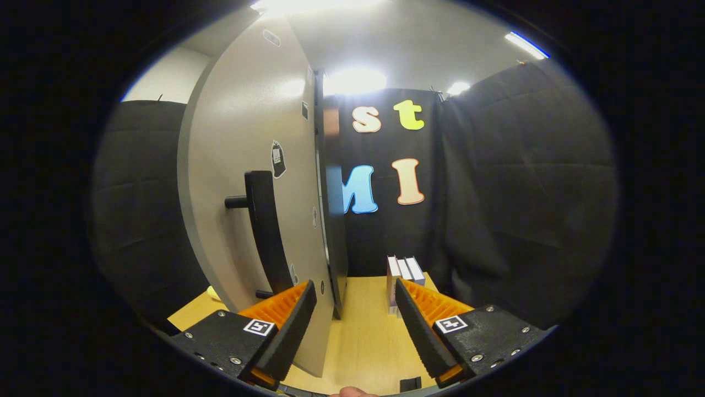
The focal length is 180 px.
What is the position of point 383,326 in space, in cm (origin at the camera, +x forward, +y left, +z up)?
(49.9, -9.2, -49.2)

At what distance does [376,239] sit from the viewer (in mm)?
1035

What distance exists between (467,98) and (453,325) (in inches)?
49.24

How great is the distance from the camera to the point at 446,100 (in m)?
0.908

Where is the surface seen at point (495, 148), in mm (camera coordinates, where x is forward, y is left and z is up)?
(682, -717, 338)

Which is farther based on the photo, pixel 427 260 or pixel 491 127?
pixel 427 260

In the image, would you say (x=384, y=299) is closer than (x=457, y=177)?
Yes

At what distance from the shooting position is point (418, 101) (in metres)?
0.975

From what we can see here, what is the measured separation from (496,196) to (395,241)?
2.105 ft

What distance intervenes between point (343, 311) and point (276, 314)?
65.1cm

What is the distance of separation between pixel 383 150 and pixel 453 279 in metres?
0.980

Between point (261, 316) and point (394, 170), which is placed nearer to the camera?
point (261, 316)

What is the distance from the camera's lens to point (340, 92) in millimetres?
994

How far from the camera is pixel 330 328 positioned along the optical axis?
490 mm

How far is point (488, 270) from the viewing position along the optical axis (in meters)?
0.699

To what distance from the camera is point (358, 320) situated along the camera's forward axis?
54.2cm

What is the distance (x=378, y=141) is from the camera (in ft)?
3.298
